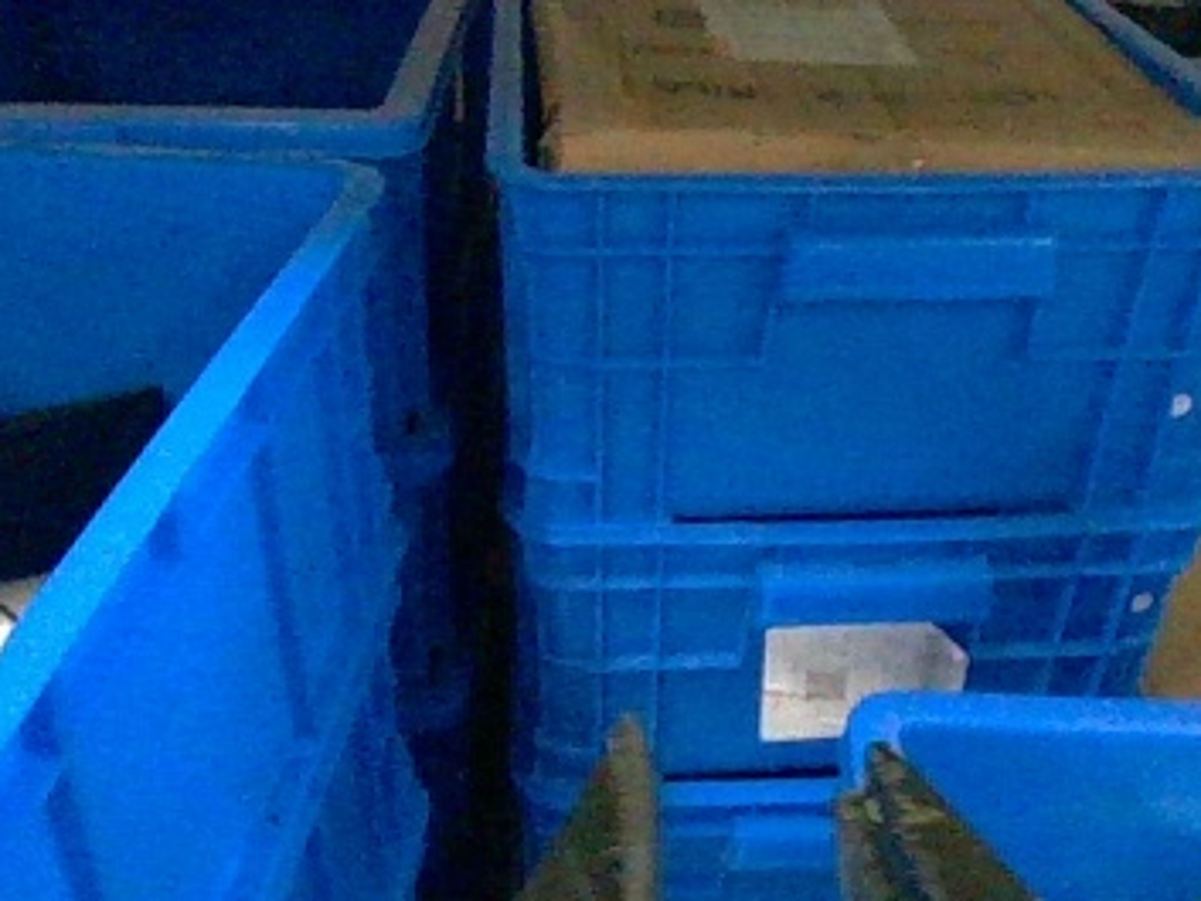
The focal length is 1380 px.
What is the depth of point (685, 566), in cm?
59.3
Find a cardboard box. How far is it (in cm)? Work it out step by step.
Location: (702, 42)
Edges: (539, 45), (1110, 45)
Size in the image = 1110 - 539 = 571 px
Real size ≈ 28.3 cm
Depth = focal length × real size / size in the image = 1380 × 28.3 / 571 = 68.4 cm
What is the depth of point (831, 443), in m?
0.571
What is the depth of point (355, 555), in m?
0.518
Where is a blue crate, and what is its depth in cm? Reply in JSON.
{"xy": [733, 345], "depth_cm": 54.3}
